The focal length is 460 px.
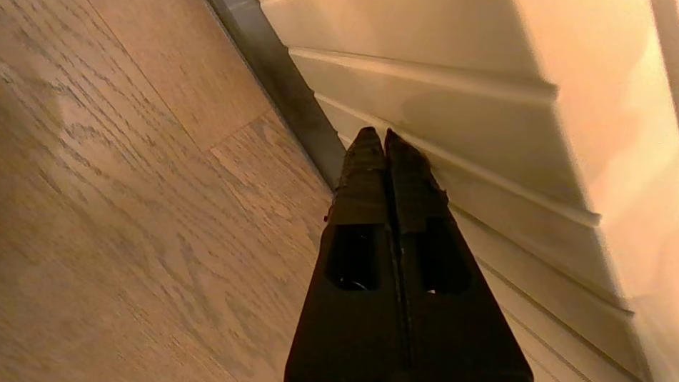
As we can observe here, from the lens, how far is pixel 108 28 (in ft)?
1.315

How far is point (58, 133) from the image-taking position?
1.360 ft

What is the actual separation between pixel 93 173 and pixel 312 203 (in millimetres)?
226

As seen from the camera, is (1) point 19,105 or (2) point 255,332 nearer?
(1) point 19,105

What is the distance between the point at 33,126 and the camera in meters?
0.406

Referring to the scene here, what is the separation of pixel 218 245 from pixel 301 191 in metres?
0.108

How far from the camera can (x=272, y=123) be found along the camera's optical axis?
0.482m

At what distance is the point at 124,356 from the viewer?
0.501 m

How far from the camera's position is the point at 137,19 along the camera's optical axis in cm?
40.6

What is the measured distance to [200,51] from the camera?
0.436m

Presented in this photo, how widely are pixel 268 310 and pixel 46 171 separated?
0.276 meters

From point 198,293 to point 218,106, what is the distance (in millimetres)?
207

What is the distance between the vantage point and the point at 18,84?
0.391 meters

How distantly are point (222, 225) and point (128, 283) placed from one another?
0.369 feet

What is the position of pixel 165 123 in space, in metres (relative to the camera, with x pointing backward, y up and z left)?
(-0.444, 0.068, 0.172)

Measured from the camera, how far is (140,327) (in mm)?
498

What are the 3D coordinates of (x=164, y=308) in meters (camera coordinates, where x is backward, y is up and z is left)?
(-0.501, -0.127, 0.191)

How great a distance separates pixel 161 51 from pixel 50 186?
0.165 meters

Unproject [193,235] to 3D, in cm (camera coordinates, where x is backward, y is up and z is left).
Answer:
(-48.8, -4.7, 15.7)
